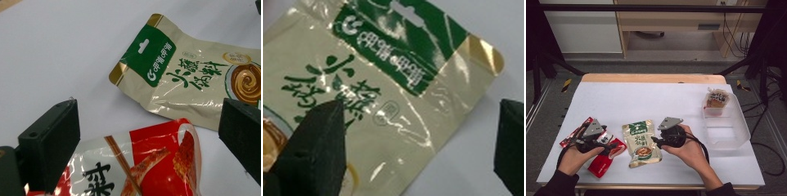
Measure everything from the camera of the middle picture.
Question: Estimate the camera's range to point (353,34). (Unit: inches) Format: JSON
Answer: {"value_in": 7.9}

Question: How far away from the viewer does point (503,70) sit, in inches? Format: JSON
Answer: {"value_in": 8.3}

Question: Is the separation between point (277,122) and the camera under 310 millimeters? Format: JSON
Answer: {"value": true}

